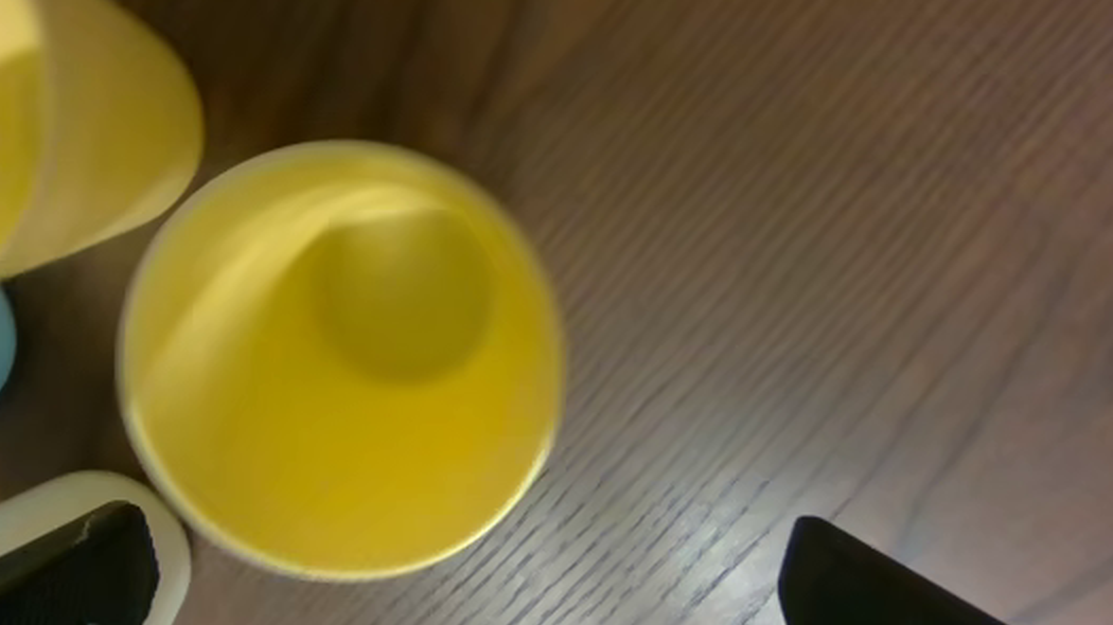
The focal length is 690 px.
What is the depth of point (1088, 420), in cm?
19.4
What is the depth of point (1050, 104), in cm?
17.9
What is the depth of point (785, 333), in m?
0.194
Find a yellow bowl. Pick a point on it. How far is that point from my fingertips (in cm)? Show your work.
Where the fingertips would meet: pixel (456, 569), depth ~ 9.5 cm
Yellow bowl: pixel (344, 340), depth ~ 20.0 cm
Ahead = object depth - fingertip depth = 20.0 - 9.5 = 10.5 cm
Right of the fingertips ~ -3.3 cm
Down from the fingertips ~ -2.8 cm
Total distance = sqrt(ahead**2 + right**2 + down**2) = sqrt(10.5**2 + (-3.3)**2 + (-2.8)**2) = 11.4 cm
